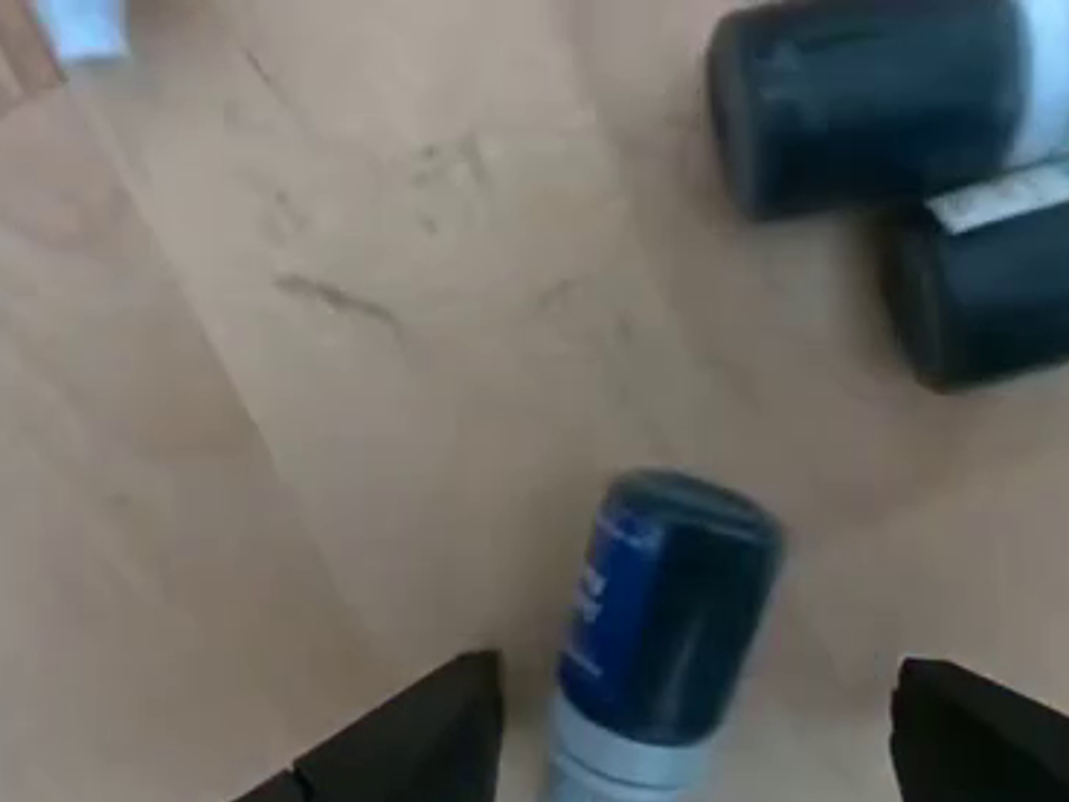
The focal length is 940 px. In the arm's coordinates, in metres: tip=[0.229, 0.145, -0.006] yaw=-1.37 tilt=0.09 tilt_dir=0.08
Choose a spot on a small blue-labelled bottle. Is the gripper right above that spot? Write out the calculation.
Small blue-labelled bottle: pixel (655, 623)
Where the gripper would land: (691, 687)
Gap right in the image ~ -0.005 m
Gap up in the image ~ 0.012 m
Image right, in the arm's axes = (cos(yaw), sin(yaw)) = (cos(-1.37), sin(-1.37)) = (0.199, -0.980)
Image up, in the arm's axes = (-sin(yaw), cos(yaw)) = (0.980, 0.199)
Move = gap right * image right + gap up * image up = -0.005 * (0.199, -0.980) + 0.012 * (0.980, 0.199) = (0.011, 0.007) m
Goal = tip + move = (0.229, 0.145) + (0.011, 0.007) = (0.240, 0.152) m
Distance to move = sqrt(0.011**2 + 0.007**2) = 0.013 m
Lined up (within 0.02 m)? 0.013 < 0.02, so yes
